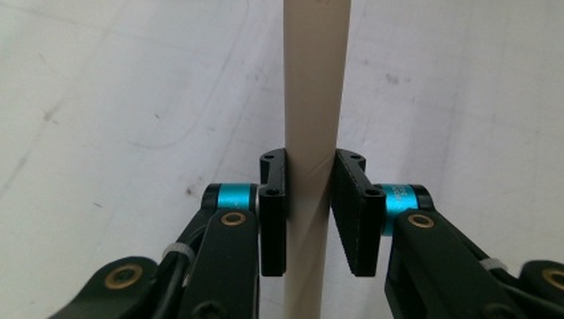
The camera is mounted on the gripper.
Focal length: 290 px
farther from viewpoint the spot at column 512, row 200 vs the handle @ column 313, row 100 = the spot at column 512, row 200
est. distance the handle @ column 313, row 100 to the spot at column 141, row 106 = 0.15 meters
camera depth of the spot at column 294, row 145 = 0.09 meters
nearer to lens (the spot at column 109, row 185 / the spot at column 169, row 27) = the spot at column 109, row 185
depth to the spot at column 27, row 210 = 0.18 meters
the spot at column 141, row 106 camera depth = 0.19 meters
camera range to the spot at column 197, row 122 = 0.19 meters
